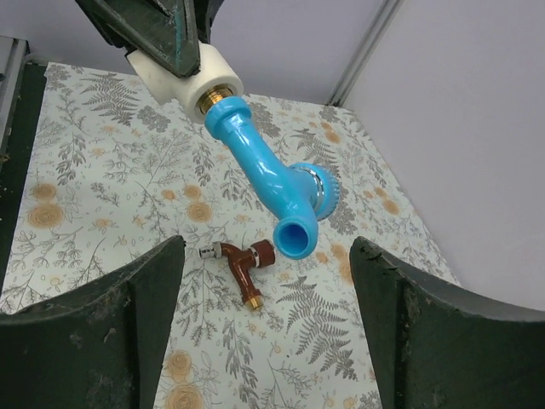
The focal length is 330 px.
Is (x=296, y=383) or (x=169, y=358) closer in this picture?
(x=169, y=358)

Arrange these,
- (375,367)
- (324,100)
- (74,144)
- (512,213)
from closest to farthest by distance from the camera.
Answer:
1. (375,367)
2. (74,144)
3. (512,213)
4. (324,100)

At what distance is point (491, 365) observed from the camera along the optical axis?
5.8 cm

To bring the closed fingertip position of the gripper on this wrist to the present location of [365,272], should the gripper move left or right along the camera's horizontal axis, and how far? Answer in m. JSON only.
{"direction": "right", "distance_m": 0.038}

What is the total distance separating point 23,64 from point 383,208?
0.733 m

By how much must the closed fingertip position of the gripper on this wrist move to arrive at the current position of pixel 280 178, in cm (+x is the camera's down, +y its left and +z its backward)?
(-3.1, -0.7, -2.1)

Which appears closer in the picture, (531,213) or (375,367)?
(375,367)

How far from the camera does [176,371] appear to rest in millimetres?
370

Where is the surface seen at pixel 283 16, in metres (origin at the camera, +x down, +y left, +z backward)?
(-0.415, -0.026, -0.727)

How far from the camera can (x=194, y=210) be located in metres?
0.517

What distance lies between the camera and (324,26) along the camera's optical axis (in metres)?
0.772

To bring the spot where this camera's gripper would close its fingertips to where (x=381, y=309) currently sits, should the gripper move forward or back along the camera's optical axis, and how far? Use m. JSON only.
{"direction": "back", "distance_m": 0.039}

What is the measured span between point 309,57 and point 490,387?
2.848 ft

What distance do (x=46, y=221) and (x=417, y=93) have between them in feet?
2.375

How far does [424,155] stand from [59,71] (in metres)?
0.736

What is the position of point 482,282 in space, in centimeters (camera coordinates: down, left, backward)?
(13.9, -38.2, -59.8)

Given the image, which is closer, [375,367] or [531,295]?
[375,367]

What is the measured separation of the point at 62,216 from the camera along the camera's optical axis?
436 millimetres

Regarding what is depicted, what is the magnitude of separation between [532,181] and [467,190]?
4.29 inches

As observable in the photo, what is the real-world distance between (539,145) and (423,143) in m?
0.218

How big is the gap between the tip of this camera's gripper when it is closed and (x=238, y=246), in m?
0.359

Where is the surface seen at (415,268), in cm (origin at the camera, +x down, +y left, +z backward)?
(2.0, -4.6, -10.5)

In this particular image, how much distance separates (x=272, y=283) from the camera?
48.4 cm

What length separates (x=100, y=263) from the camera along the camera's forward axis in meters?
0.415

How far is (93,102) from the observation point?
1.925ft

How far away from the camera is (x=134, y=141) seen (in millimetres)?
561

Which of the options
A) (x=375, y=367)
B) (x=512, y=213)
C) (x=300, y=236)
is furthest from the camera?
(x=512, y=213)
